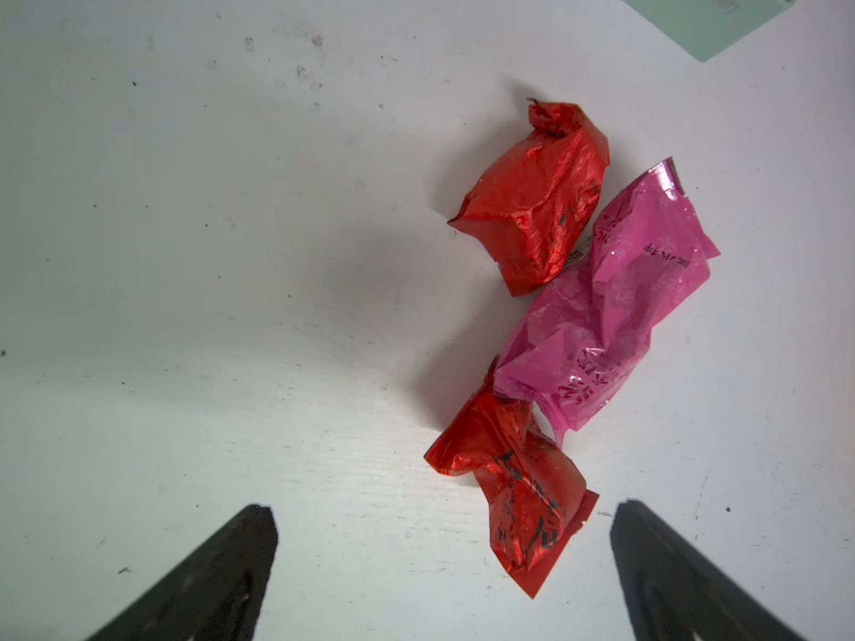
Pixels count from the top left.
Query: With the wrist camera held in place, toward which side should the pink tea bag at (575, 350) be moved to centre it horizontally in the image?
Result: left
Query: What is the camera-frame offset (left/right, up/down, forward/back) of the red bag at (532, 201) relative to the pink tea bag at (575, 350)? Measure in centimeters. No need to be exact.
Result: left: 2; up: 6; forward: 0
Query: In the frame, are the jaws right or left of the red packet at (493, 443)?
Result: left
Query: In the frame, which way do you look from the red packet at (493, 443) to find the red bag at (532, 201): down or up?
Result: up
